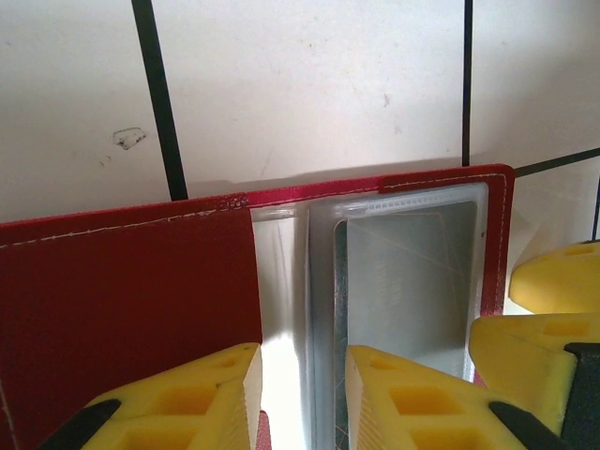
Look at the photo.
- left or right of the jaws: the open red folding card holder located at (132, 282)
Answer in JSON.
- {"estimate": "left"}
